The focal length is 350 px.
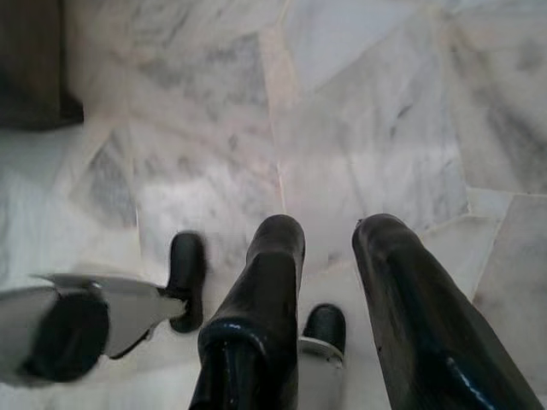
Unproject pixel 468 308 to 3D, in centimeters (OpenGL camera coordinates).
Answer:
(3.6, -2.0, -6.4)

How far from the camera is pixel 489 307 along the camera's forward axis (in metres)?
0.57

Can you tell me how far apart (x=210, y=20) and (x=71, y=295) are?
60.2 cm

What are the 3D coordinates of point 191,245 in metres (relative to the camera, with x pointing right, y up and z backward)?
(-0.154, -0.087, -0.655)

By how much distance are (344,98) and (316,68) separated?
0.263 ft

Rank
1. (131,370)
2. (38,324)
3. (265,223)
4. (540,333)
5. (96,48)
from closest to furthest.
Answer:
(265,223) → (38,324) → (540,333) → (131,370) → (96,48)

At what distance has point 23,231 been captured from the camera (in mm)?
772

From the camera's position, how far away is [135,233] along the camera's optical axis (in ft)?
2.31

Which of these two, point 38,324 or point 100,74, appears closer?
point 38,324

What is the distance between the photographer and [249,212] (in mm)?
662

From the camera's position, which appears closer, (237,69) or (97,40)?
(237,69)

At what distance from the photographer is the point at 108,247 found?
715 millimetres

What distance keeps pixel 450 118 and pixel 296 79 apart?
290 millimetres

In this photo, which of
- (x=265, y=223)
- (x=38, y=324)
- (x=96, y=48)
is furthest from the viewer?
(x=96, y=48)

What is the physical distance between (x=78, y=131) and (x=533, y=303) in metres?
0.94

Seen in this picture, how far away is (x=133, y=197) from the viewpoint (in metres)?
0.71

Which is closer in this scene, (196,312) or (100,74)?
(196,312)

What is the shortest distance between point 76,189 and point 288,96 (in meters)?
0.50

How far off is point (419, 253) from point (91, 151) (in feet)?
2.66

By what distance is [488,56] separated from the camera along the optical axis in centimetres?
60.3

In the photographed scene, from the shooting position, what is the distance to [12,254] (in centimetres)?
77.2

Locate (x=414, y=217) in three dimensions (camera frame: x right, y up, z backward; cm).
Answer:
(24.8, -3.1, -60.4)

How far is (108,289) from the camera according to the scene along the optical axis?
0.39m
